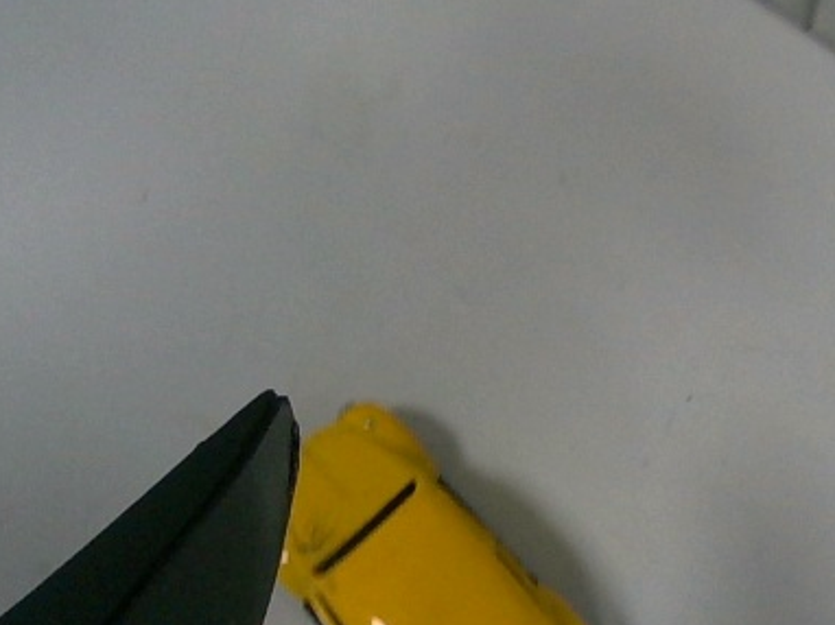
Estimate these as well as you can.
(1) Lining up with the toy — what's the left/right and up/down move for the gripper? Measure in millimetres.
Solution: 29 left / 98 down
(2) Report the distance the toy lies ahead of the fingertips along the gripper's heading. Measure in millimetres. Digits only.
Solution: 46
